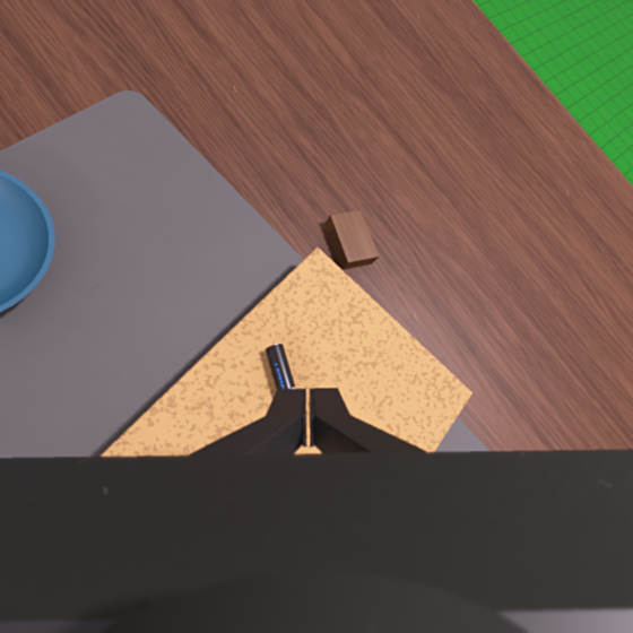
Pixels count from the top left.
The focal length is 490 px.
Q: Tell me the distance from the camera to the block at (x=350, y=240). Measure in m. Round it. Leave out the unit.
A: 0.34
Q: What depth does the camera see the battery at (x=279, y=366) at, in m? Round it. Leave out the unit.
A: 0.27
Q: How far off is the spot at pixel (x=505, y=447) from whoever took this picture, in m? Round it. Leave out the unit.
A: 0.34
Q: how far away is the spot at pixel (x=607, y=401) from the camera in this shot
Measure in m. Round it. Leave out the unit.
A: 0.38
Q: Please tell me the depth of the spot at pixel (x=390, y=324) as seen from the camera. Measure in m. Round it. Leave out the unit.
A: 0.31
